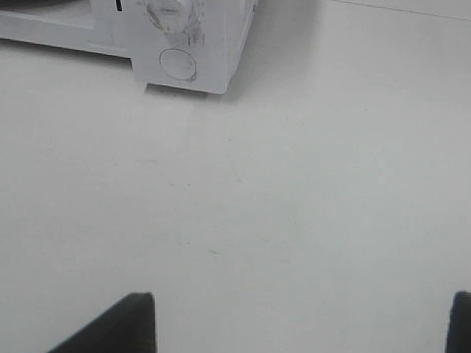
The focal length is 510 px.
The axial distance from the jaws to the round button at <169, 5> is 358 millimeters.
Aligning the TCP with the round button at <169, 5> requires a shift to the left.
